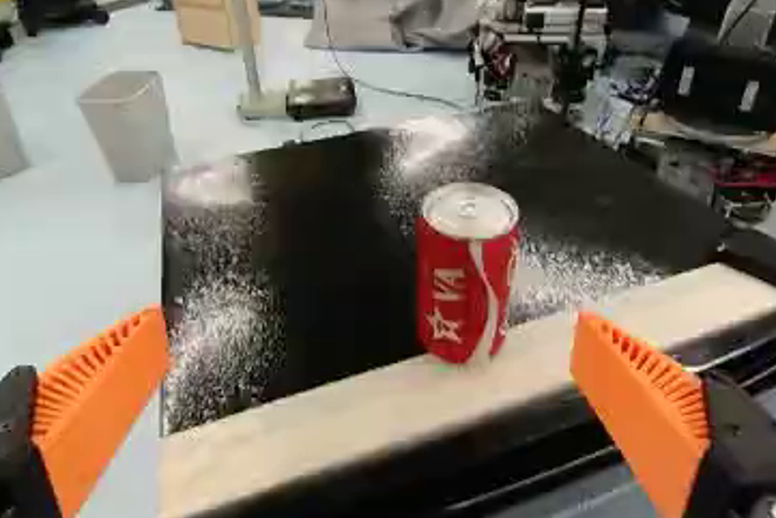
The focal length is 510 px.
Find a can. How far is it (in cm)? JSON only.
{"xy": [465, 276], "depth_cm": 28.7}
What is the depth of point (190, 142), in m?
2.427
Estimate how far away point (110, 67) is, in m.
3.421
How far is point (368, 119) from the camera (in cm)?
259.5
